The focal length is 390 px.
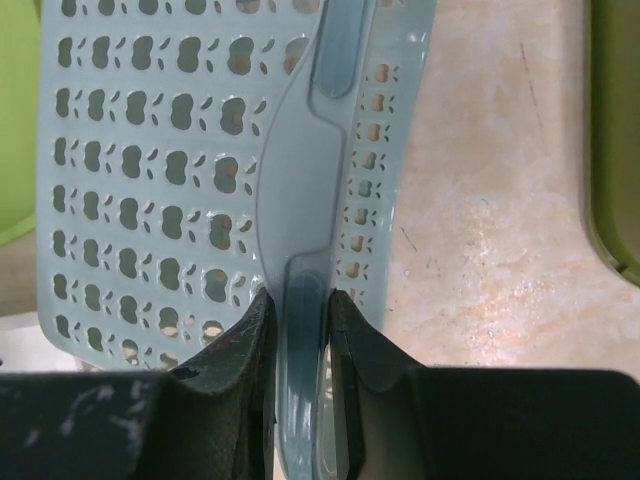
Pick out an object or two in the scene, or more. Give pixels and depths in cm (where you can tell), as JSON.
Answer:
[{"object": "container", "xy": [151, 170], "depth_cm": 16.9}, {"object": "solid rim band", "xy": [301, 200]}]

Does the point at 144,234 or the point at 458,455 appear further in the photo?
the point at 144,234

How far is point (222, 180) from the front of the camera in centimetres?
15.9

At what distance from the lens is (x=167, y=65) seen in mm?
161

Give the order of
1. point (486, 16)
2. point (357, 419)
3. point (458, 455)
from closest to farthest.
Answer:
point (458, 455)
point (357, 419)
point (486, 16)

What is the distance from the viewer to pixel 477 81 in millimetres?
297

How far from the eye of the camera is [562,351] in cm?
31.4

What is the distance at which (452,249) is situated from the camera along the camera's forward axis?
31.7 cm

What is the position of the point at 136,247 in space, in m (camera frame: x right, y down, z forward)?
(-0.083, 0.002, 0.176)

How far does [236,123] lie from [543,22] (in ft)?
0.86

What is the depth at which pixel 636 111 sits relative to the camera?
0.26m

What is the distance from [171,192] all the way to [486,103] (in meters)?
0.25

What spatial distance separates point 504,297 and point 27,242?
17.50 inches

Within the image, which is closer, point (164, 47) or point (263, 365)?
point (263, 365)

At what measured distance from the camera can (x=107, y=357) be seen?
0.626 ft

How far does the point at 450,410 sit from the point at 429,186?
292 mm

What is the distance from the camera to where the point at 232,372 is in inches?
2.89

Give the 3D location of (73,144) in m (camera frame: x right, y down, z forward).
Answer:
(-0.115, -0.046, 0.182)
